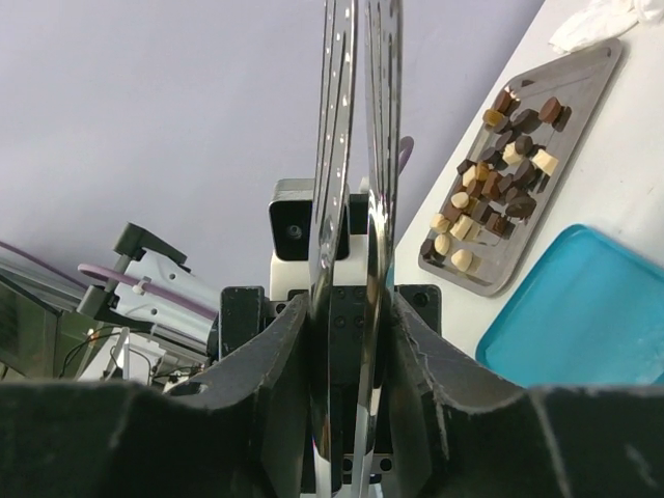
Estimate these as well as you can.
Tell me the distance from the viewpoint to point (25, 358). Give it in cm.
about 87.5 cm
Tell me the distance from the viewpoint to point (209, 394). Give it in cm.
about 7.0 cm
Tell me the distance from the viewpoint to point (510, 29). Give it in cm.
about 81.0 cm
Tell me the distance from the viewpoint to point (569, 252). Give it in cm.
about 44.1 cm
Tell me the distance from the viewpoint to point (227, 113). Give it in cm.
about 81.4 cm
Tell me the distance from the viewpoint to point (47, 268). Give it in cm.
about 87.7 cm
